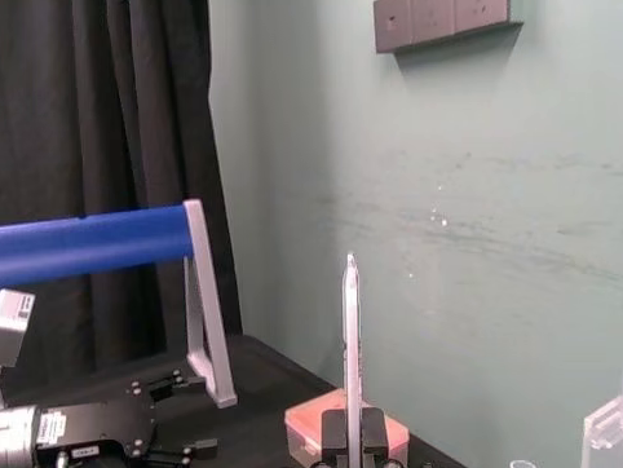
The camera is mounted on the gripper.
Operator: From where this photo was taken, how far away is the point at [502, 423]?
Robot: about 0.83 metres
Operator: Is the point at [195, 106] nearer the camera than the point at [241, 354], or is it the reverse?
Robot: the point at [241, 354]
Operator: Camera-wise, the point at [300, 164] or the point at [222, 100], which is closer?
Robot: the point at [300, 164]
Operator: Given 0.66 metres, is the point at [154, 285] nearer the camera than that? Reply YES or NO.
Robot: NO
Operator: How far into the scene is the point at [300, 356], counting from the camera?
Robot: about 1.38 metres
